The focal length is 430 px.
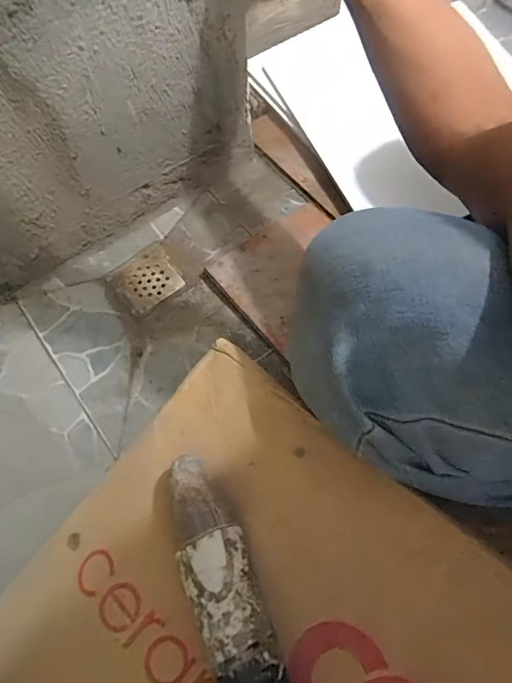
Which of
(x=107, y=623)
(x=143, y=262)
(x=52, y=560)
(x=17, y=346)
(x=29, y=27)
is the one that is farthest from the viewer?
(x=143, y=262)

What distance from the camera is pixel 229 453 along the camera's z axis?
0.911 ft

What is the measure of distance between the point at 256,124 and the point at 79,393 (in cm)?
53.4

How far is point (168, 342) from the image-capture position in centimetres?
61.1

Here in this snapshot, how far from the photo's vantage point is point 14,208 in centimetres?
52.8

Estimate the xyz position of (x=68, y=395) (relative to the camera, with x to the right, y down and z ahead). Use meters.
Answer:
(-0.253, 0.073, 0.576)

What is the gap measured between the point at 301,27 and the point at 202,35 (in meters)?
0.342

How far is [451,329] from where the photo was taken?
0.187m

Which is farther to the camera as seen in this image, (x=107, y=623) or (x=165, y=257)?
(x=165, y=257)

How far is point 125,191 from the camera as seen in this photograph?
2.022 feet

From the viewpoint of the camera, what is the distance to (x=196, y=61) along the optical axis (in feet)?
1.745

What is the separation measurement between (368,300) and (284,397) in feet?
0.364

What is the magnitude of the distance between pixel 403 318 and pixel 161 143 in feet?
1.706

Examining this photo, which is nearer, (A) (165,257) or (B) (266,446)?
(B) (266,446)

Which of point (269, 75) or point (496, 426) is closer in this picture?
point (496, 426)

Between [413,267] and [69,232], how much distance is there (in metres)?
0.546

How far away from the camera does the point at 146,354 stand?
603mm

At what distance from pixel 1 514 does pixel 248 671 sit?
465 mm

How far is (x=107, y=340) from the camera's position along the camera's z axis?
0.613m

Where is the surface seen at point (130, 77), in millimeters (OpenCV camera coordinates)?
(-145, -306, 495)

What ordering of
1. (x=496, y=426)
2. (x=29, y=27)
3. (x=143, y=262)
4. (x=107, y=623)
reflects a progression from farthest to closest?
1. (x=143, y=262)
2. (x=29, y=27)
3. (x=107, y=623)
4. (x=496, y=426)

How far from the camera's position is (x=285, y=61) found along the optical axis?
73.1 cm

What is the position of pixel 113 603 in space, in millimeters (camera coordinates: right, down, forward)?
(-83, 152, 247)
